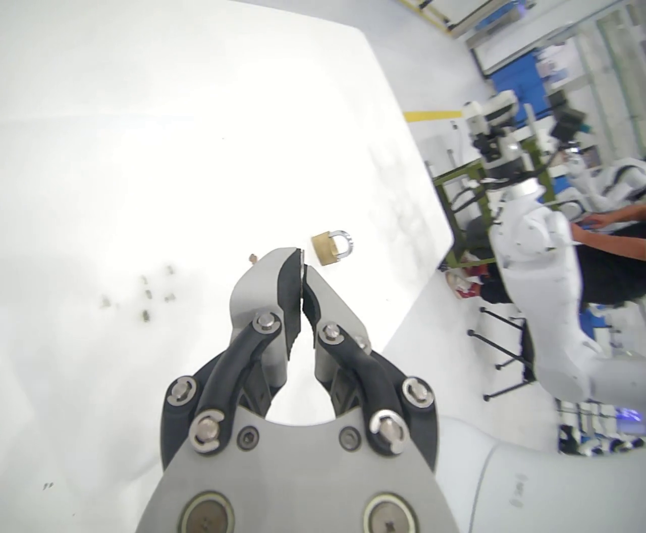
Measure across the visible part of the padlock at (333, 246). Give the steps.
Actual size ≈ 4.4 cm
Opposite edges: (328, 231), (339, 261)
Size in pixels = √((339 - 328)² + (261 - 231)²) = 32 px
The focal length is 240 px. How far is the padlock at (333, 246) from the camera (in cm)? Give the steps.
Depth = focal length × actual size / size in pixels = 240 × 4.4 / 32 = 33.0 cm
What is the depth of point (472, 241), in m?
1.86
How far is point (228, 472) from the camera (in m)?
0.05
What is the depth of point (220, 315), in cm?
25.0
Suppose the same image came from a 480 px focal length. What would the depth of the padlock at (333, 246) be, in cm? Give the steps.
Depth = focal length × actual size / size in pixels = 480 × 4.4 / 32 = 66.0 cm
